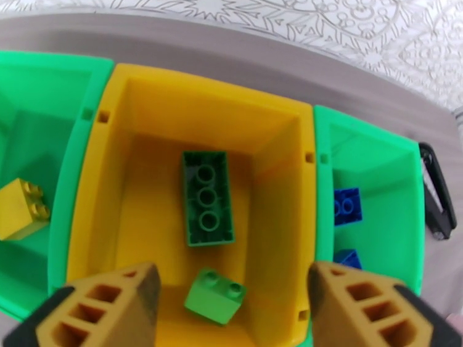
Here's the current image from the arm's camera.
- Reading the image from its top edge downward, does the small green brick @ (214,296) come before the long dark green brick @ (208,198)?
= no
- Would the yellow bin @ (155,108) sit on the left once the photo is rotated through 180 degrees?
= no
